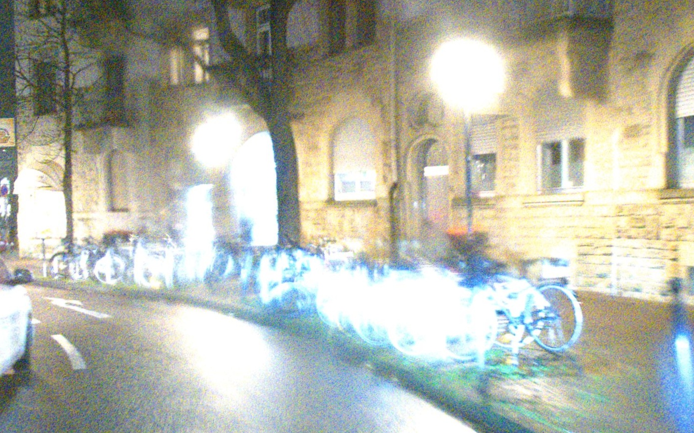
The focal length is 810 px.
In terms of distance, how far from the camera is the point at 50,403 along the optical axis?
6.95 m

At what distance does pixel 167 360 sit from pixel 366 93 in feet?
39.0

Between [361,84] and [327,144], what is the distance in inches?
80.8

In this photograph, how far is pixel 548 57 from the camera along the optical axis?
48.7 ft

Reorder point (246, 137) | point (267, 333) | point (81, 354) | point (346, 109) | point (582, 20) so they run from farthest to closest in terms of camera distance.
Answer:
point (246, 137) → point (346, 109) → point (582, 20) → point (267, 333) → point (81, 354)

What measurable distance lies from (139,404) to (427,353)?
3260mm

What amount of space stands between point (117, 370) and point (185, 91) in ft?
59.6

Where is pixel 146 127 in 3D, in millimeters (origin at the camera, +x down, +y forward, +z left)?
(-2825, 26963, 6697)

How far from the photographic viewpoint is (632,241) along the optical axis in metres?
12.9

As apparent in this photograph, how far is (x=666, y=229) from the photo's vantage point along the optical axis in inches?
481

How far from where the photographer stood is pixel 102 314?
13.8 m

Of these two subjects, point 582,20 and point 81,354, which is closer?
point 81,354

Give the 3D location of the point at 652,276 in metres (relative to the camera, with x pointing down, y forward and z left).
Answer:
(0.89, 12.56, -4.71)

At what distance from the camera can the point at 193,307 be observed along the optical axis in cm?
1528

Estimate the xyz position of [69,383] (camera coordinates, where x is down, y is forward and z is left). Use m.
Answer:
(1.54, 7.78, 2.68)

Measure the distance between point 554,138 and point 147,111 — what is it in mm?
15993

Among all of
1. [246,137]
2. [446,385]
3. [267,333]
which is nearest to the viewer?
[446,385]

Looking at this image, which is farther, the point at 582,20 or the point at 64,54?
the point at 64,54

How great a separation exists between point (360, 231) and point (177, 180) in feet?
29.4

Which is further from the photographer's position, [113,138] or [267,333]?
[113,138]

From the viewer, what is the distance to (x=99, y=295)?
18590mm

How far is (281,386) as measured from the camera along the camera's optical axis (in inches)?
305

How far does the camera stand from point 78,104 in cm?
2441
